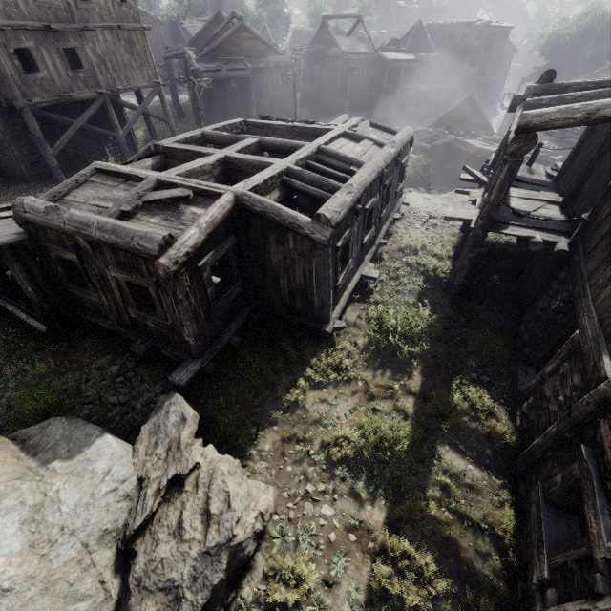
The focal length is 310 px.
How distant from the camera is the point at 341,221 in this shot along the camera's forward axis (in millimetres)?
6941

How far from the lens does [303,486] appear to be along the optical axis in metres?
5.76

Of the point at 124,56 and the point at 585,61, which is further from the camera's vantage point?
the point at 585,61

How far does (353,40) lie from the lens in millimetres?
36406

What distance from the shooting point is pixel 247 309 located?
8398mm

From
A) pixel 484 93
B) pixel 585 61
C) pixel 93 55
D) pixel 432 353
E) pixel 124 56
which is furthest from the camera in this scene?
pixel 484 93

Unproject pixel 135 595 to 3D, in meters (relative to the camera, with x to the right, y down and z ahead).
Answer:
(-2.28, 3.87, 4.08)

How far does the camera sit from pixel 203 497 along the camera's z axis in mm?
4523

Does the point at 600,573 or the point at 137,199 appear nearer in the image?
the point at 600,573

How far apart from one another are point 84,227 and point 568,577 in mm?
9486

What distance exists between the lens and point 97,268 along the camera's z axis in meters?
6.91

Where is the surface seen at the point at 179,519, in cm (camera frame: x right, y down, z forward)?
(-183, 309, 441)

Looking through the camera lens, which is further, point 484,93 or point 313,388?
point 484,93

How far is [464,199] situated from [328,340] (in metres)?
21.1

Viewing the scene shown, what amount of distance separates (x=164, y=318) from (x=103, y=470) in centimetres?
303

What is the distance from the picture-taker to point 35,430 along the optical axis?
222 inches

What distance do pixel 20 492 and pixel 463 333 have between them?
9.82 m

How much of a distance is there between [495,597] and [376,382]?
399 centimetres

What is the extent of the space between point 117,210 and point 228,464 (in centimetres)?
588

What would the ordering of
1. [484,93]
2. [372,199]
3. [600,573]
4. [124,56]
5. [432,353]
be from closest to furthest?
[600,573] < [432,353] < [372,199] < [124,56] < [484,93]

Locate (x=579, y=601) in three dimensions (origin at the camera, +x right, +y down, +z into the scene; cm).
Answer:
(312, 337, 347)

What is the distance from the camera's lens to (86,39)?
653 inches

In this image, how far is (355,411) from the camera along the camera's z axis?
6895 mm
